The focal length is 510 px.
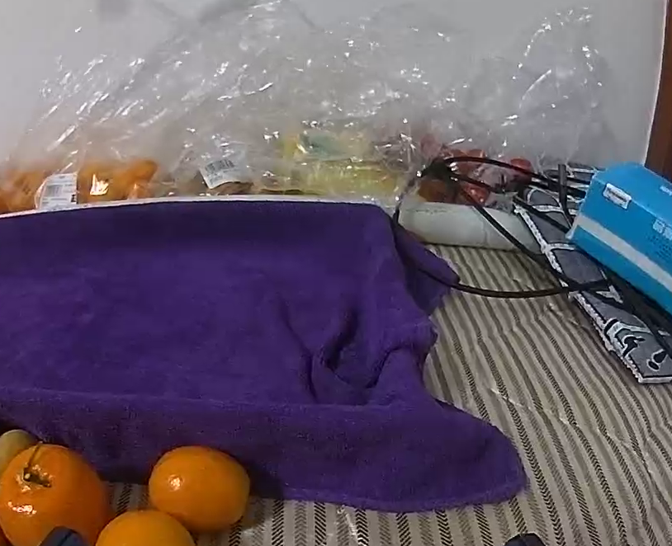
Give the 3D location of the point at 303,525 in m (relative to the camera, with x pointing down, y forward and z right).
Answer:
(0.093, 0.171, -0.011)

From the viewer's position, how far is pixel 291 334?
262 mm

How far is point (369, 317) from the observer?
9.90 inches

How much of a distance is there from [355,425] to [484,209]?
0.23m

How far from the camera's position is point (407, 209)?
14.19 inches

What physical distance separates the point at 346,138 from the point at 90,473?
1.003ft

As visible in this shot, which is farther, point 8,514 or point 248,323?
point 248,323

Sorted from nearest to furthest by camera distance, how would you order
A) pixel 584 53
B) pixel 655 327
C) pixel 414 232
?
pixel 655 327
pixel 414 232
pixel 584 53

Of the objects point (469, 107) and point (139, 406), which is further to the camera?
point (469, 107)

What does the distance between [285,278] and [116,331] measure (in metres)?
0.11

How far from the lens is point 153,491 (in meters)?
0.16

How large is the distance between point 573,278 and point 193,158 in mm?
308

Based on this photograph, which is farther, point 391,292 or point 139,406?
point 391,292

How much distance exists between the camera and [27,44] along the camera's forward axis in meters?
0.41

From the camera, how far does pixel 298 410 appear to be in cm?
17.2

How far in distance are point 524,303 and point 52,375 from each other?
0.29 meters

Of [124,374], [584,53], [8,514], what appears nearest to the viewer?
[8,514]

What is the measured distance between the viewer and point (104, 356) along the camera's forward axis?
0.814ft

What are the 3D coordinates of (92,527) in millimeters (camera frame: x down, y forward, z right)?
(83, 142, -83)

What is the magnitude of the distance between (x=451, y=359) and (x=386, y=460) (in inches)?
4.04

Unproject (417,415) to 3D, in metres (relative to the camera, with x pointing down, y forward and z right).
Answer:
(0.049, 0.172, 0.029)

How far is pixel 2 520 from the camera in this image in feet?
0.43

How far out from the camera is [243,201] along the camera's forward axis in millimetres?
352
